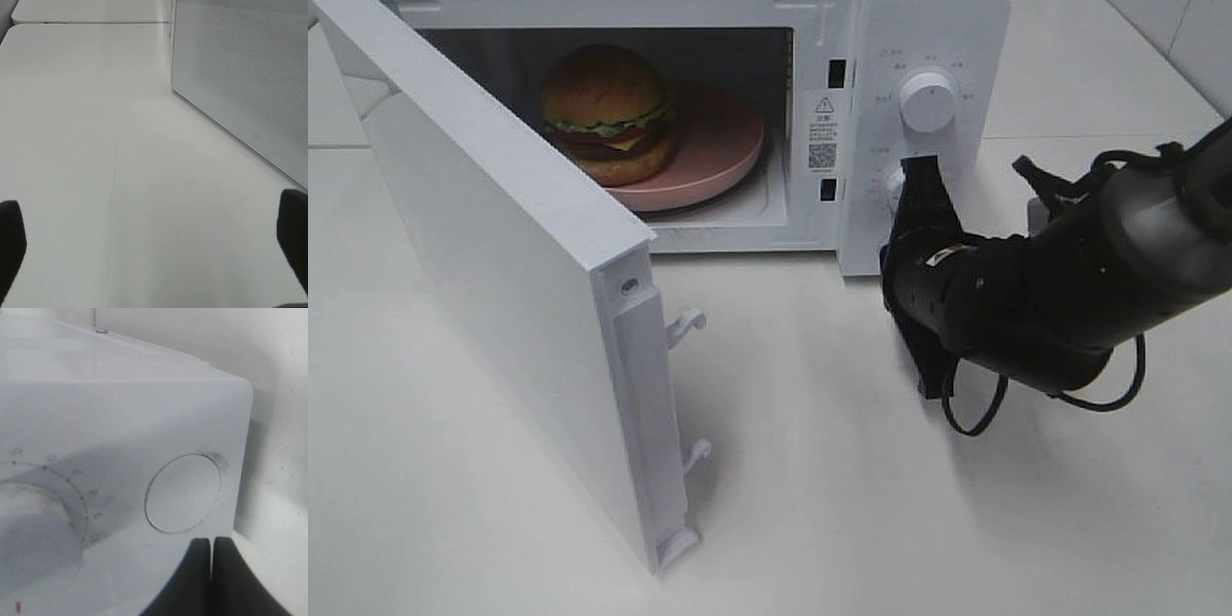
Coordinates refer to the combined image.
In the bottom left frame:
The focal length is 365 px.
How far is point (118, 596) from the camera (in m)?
0.15
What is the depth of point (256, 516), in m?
0.18
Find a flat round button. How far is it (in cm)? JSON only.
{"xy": [184, 492], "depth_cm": 14.5}
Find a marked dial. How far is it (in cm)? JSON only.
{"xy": [21, 528], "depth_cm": 9.7}
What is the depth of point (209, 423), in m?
0.14
